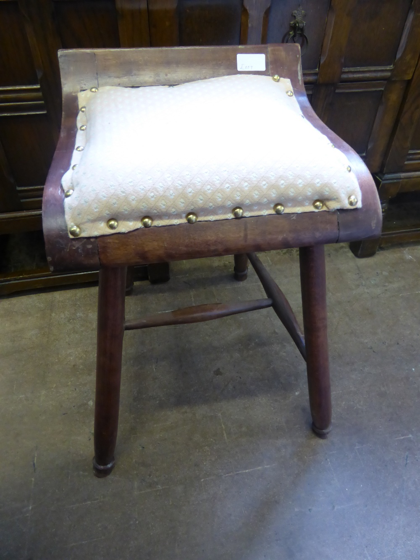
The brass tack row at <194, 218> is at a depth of 66.2 cm.
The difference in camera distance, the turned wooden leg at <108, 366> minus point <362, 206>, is 11.1 cm.
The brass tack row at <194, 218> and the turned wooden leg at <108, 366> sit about 27.2 cm from each other.
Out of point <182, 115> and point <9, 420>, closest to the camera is point <182, 115>.
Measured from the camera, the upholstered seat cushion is 65.9 cm away.
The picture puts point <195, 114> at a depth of 72.7 cm.
